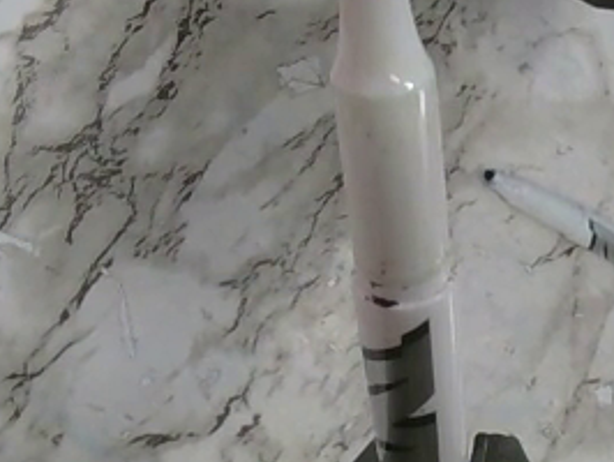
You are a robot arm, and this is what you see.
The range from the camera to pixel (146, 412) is 20.5 centimeters.
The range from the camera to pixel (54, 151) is 20.2 centimeters.
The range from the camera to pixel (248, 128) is 21.7 centimeters.
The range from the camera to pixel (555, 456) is 24.3 centimeters.
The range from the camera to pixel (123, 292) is 20.5 centimeters.
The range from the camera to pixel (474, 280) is 23.7 centimeters.
